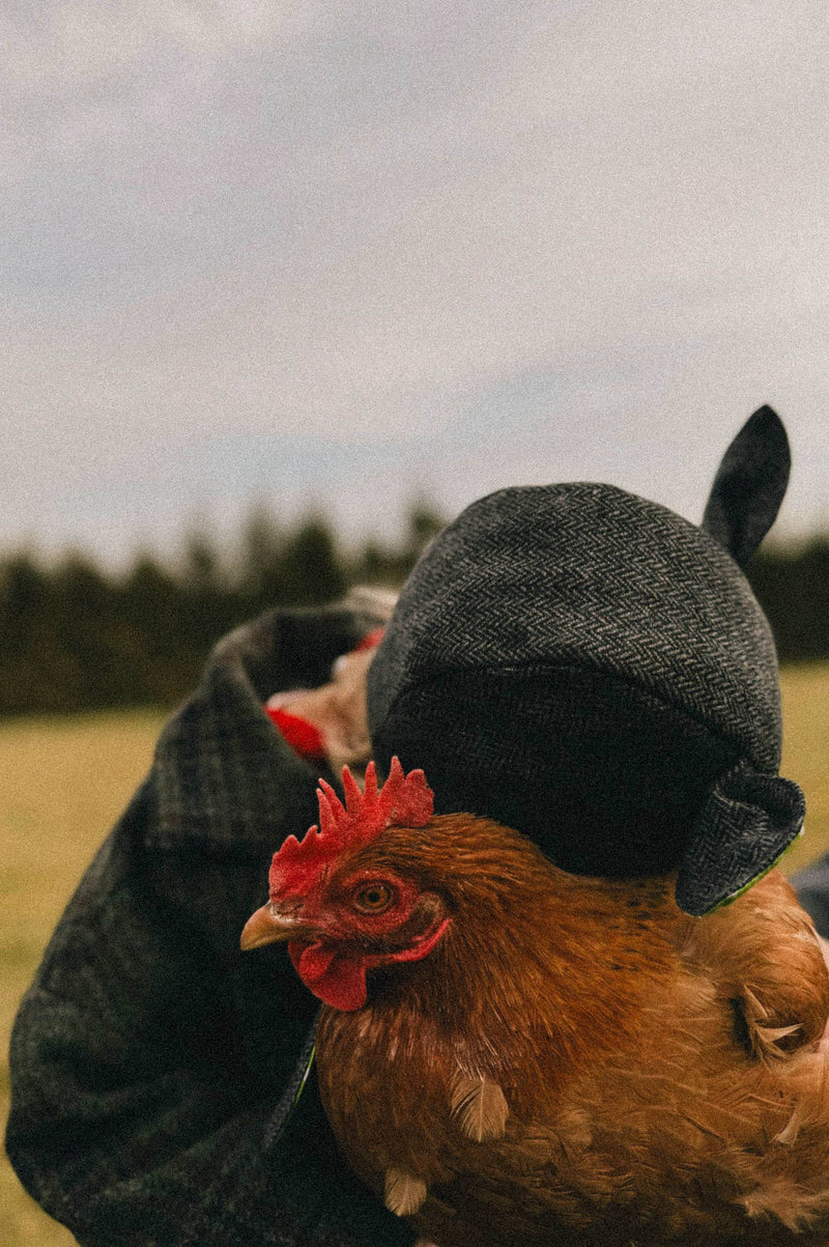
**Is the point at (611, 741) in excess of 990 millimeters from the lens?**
no

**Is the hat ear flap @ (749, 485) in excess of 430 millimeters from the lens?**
yes

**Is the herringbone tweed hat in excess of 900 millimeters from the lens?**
no

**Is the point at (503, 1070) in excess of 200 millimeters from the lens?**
yes

